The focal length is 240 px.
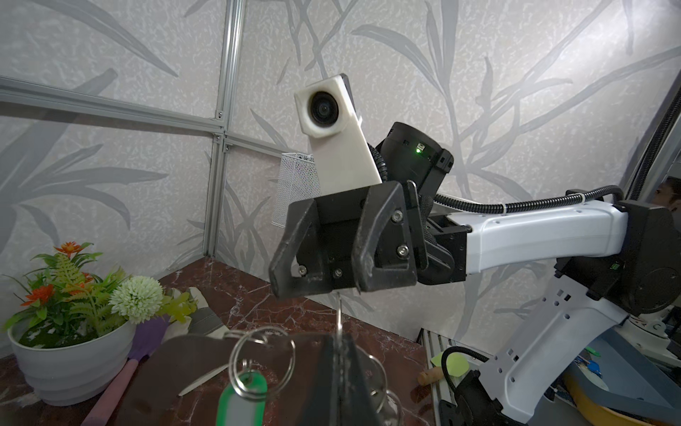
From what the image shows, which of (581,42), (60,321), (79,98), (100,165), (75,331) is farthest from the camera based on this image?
(581,42)

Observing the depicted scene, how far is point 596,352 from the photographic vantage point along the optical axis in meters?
0.629

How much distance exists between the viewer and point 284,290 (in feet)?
0.393

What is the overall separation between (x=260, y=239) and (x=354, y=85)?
1.713ft

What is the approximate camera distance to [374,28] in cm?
59.7

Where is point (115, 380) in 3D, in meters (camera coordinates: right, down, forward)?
(-0.349, 0.244, 0.370)

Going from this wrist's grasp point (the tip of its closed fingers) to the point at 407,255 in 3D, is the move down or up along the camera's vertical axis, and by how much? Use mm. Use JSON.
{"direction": "up", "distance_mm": 24}

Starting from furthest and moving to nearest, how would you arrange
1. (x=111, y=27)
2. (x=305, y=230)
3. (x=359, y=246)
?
(x=111, y=27) → (x=305, y=230) → (x=359, y=246)

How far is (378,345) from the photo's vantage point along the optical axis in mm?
606

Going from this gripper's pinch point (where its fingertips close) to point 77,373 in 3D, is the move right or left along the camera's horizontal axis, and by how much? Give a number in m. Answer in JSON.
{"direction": "left", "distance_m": 0.352}

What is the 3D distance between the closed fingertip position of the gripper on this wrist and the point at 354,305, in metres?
0.694

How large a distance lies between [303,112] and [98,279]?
0.435 m

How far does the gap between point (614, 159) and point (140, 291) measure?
3.119 ft

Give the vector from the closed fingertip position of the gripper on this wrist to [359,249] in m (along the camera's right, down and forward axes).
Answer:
(0.010, -0.035, 0.016)

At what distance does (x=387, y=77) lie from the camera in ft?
2.001

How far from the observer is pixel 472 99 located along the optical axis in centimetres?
57.5

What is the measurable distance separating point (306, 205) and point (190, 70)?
642mm

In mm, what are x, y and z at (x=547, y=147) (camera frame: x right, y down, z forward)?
(486, -142, 558)

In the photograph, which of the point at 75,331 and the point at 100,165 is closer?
the point at 75,331

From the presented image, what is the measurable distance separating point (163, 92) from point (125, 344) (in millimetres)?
490

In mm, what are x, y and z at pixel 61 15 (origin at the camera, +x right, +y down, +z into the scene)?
(-435, -288, 373)

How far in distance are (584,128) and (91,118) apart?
101.4 cm

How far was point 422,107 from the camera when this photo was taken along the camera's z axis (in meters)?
0.604

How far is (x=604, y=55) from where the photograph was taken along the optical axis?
0.504 metres

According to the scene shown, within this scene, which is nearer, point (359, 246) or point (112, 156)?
point (359, 246)

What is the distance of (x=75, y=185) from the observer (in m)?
0.445

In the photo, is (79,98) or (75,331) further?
(79,98)
